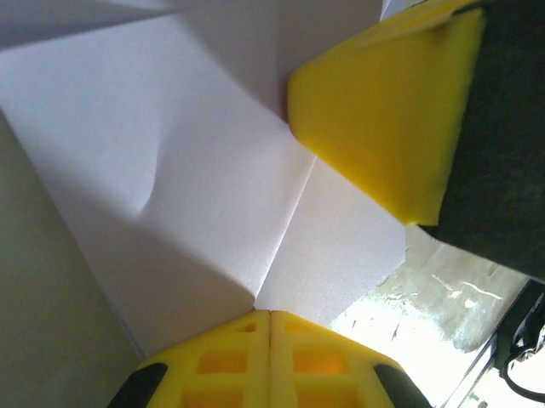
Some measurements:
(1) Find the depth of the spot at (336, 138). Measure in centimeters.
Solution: approximately 6.5 cm
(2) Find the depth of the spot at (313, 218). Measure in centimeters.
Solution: approximately 9.4 cm
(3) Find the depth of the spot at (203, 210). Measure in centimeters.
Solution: approximately 7.1 cm
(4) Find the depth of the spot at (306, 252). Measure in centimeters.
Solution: approximately 9.6 cm
